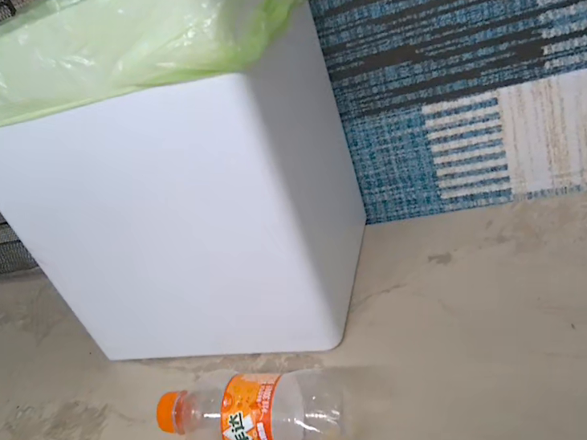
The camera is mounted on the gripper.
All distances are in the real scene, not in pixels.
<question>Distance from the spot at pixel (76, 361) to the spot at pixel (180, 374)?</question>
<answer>0.15 m</answer>
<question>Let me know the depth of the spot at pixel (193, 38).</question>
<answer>0.33 m</answer>
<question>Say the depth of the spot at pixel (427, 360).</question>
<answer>0.44 m</answer>
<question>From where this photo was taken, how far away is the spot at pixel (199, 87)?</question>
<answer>0.35 m</answer>
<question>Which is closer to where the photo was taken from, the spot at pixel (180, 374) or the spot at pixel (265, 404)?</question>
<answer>the spot at pixel (265, 404)</answer>
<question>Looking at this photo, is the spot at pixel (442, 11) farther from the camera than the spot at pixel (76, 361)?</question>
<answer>no</answer>
